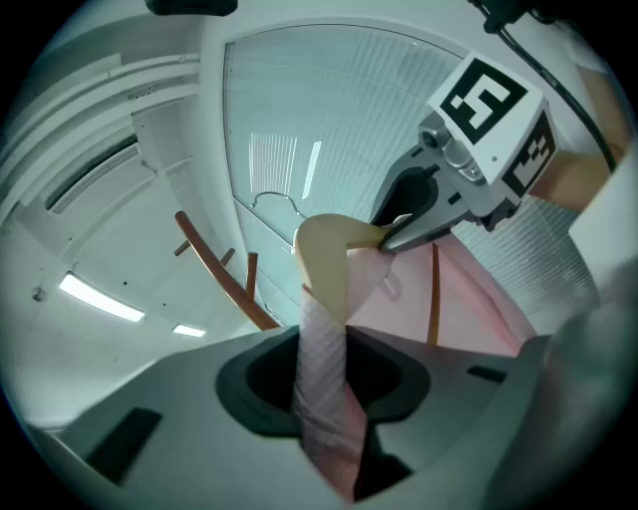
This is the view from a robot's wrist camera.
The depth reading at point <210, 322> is 2543 mm.
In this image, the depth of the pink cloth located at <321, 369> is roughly 71 mm.
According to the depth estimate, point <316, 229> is 122 mm from the camera.
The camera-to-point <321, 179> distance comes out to 506 mm.
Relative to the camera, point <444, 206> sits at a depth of 97 mm.
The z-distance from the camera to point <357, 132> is 345 mm.
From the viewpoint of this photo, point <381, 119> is 290 mm away.
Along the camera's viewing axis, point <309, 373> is 69 mm out.
